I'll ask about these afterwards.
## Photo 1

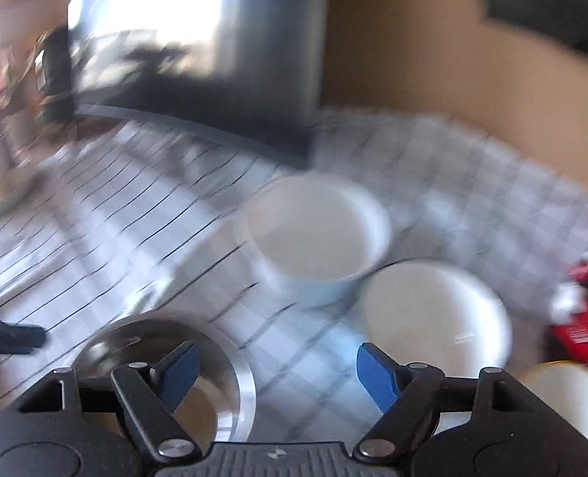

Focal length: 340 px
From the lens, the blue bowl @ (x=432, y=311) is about 0.30m away.
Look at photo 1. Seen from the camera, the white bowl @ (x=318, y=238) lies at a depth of 0.38m.
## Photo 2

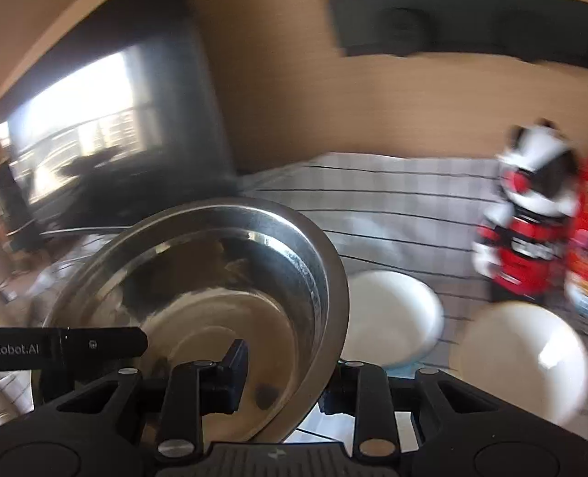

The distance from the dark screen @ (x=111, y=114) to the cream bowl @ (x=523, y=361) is 0.68m.
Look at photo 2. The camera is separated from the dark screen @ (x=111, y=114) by 0.48m.
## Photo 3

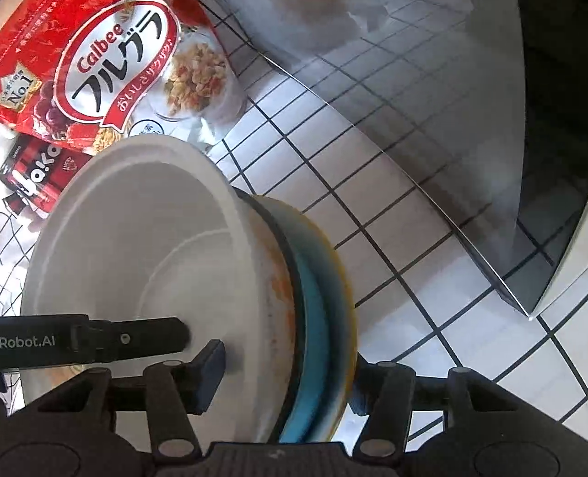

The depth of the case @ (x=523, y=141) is 0.07m.
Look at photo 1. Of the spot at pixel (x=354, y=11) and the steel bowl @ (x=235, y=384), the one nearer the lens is the steel bowl @ (x=235, y=384).
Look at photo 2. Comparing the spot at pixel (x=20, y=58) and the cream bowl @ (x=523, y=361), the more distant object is the spot at pixel (x=20, y=58).
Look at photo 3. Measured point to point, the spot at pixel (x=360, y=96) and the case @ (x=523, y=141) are 0.13m apart.
